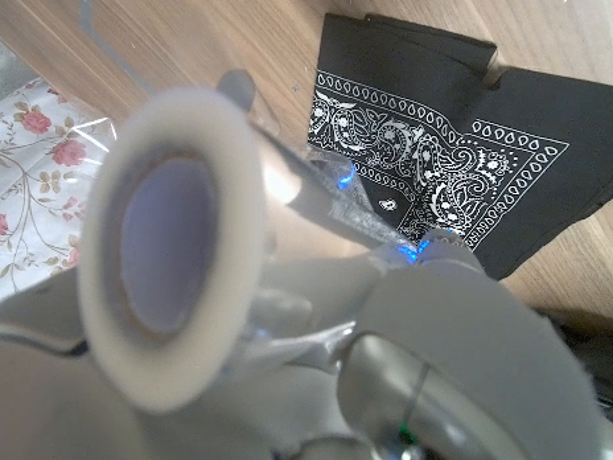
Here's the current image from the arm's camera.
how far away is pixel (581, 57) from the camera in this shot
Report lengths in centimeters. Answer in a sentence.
From the viewpoint of this photo, pixel (581, 57) is 23.7 centimeters away.
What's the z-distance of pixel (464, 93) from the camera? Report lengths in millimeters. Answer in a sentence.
From where the picture was taken, pixel (464, 93) is about 274 millimeters away.
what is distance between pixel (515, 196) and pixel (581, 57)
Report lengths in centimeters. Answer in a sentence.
The 3D distance between pixel (515, 196) and pixel (581, 57) comes to 12.3 centimeters.
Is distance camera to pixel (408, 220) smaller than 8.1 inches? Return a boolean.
False
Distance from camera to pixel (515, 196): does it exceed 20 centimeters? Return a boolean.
True
